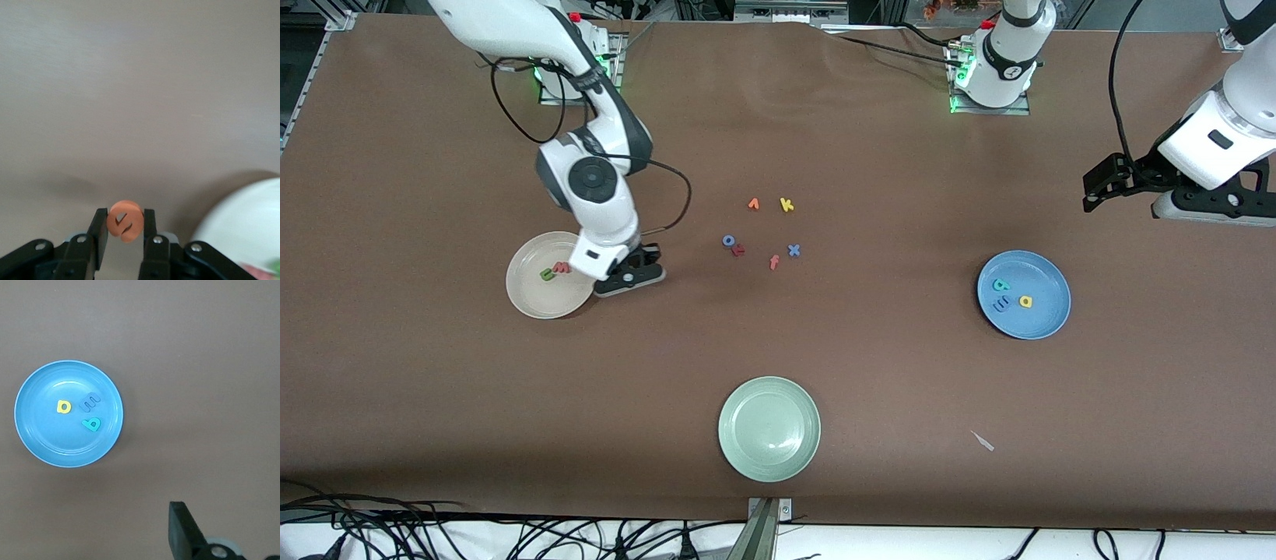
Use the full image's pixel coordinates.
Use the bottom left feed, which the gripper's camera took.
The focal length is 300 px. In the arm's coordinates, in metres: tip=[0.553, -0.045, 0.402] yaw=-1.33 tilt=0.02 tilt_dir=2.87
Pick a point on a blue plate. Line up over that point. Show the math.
Blue plate: at (38, 426)
Spot straight below the gripper: (97, 404)
Gap right in the picture ≈ -0.110 m
Gap up in the picture ≈ -0.039 m
Picture right, in the arm's axes = (cos(yaw), sin(yaw)) = (cos(-1.33), sin(-1.33)) = (0.238, -0.971)
Picture up, in the arm's axes = (-sin(yaw), cos(yaw)) = (0.971, 0.238)
Move = gap right · picture right + gap up · picture up = -0.110 · (0.238, -0.971) + (-0.039) · (0.971, 0.238) = (-0.064, 0.098) m
New position = tip + move = (0.553, -0.045) + (-0.064, 0.098) = (0.489, 0.053) m
Distance to move = √((-0.064)² + 0.098²) = 0.117 m
Already lined up (within 0.02 m)? 0.117 ≥ 0.02, so no
